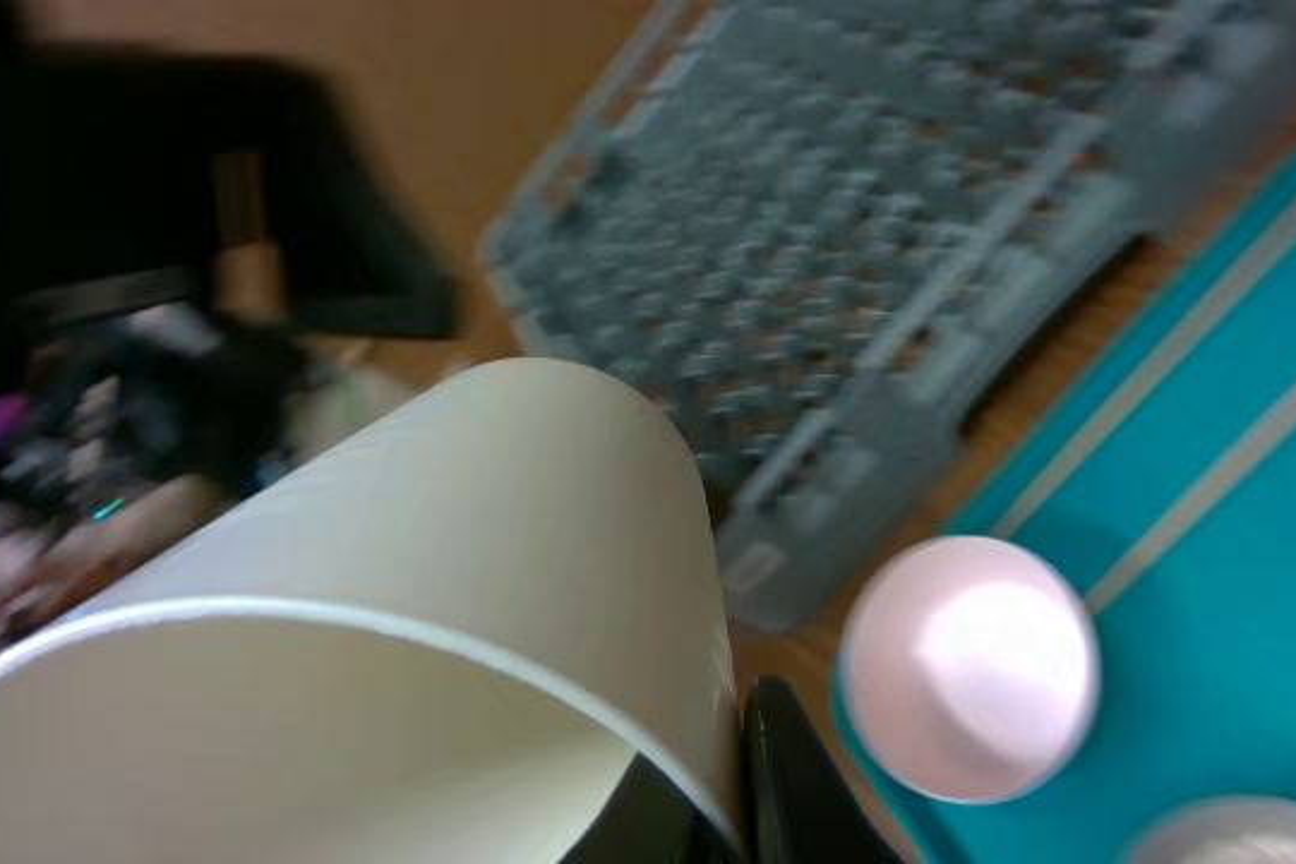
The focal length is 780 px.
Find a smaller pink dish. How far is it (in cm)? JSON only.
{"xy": [970, 637], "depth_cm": 39.1}
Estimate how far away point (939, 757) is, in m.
0.362
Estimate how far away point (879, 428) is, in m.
0.417
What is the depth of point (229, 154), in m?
0.180
